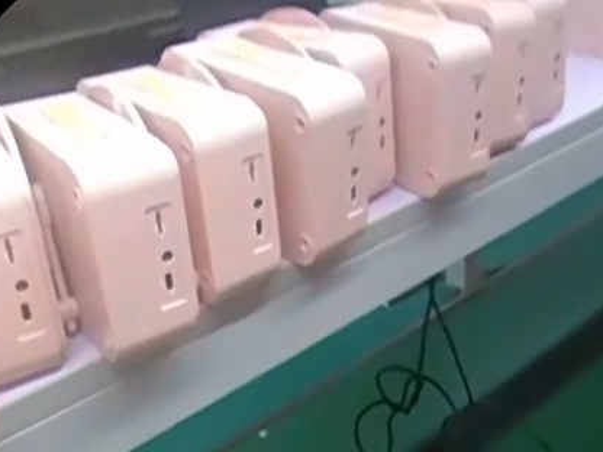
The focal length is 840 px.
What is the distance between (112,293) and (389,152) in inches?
8.21

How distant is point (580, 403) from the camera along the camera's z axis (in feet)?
4.504

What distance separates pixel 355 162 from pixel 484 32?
126mm

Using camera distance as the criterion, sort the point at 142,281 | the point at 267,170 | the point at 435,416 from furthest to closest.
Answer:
the point at 435,416 → the point at 267,170 → the point at 142,281

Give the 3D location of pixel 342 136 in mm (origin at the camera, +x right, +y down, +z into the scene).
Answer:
(21, -45, 418)

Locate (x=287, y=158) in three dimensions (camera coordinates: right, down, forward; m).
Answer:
(-0.007, -0.034, 0.420)

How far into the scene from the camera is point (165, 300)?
0.377 m

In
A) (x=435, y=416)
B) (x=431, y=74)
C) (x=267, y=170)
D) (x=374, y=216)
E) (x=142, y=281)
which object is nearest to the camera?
(x=142, y=281)

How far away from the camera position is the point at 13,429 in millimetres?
383

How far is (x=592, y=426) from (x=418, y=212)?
3.336ft

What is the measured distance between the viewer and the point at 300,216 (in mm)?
433

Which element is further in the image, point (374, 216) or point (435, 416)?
point (435, 416)

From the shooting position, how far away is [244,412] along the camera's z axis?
3.053ft

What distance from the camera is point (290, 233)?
1.445 ft

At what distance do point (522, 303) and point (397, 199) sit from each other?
3.383 ft

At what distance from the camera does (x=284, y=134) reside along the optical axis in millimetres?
414

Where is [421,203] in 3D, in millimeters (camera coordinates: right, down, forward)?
(75, -14, 520)

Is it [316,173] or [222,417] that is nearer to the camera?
[316,173]

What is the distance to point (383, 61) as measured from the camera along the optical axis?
0.479 meters

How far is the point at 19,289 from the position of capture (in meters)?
0.357

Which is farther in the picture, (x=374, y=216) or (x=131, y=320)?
(x=374, y=216)

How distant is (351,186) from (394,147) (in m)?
0.073

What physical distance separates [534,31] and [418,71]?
0.114 metres
